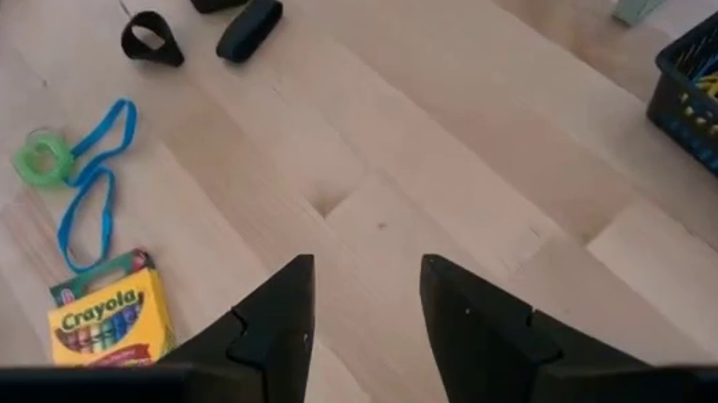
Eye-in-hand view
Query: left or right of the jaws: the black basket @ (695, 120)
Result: The black basket @ (695, 120)? right.
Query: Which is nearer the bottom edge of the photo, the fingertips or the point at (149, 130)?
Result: The fingertips are nearer the bottom of the photo than the point at (149, 130).
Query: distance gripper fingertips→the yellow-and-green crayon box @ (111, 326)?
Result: It measures 22.0 centimetres.
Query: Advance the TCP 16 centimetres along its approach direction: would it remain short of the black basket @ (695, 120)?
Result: No
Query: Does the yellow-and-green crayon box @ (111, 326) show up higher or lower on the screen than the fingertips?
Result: The yellow-and-green crayon box @ (111, 326) is lower in the picture.
